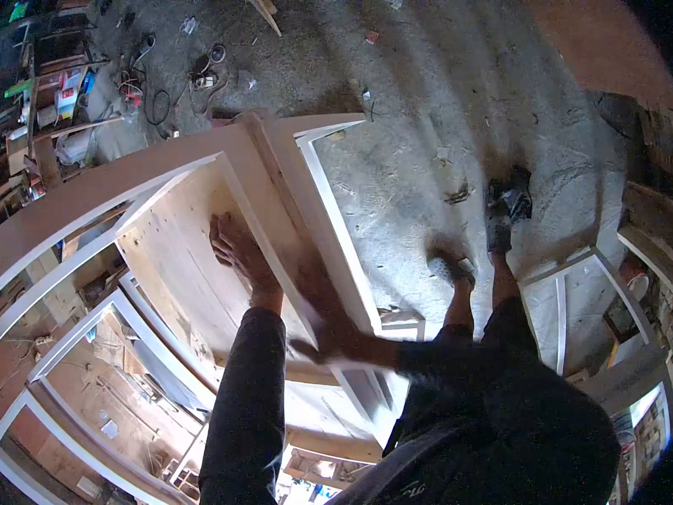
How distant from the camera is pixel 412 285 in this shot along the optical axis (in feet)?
4.310

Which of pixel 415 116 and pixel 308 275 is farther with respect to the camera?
pixel 415 116

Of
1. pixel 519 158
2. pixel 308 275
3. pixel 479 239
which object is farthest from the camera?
pixel 479 239

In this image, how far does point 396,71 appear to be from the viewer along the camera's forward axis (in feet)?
2.786

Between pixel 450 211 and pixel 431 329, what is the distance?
2.137 feet

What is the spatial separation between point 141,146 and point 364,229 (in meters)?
1.801

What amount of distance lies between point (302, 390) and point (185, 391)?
1.004 metres

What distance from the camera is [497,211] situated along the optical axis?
3.118 ft

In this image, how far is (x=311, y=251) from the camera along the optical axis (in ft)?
1.268

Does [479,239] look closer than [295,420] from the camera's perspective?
No

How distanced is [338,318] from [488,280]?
105.2cm

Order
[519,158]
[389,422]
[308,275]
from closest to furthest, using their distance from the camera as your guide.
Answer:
[308,275] < [389,422] < [519,158]

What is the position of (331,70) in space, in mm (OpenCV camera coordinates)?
(-8, -778, 910)

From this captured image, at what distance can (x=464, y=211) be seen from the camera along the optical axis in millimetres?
1042

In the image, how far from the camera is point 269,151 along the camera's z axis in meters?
0.343

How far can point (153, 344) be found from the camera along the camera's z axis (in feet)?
3.363

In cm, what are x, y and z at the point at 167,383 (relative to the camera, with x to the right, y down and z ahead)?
(-106.8, 85.0, 123.9)

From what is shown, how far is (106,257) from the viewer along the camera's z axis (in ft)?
5.851

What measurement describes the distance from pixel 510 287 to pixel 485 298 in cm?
40.9

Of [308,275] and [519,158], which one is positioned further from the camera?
[519,158]

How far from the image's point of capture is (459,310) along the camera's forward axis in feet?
3.154

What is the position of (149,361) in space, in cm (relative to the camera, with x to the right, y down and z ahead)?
(-114.2, 67.6, 117.6)

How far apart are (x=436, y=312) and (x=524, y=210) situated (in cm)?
72.1
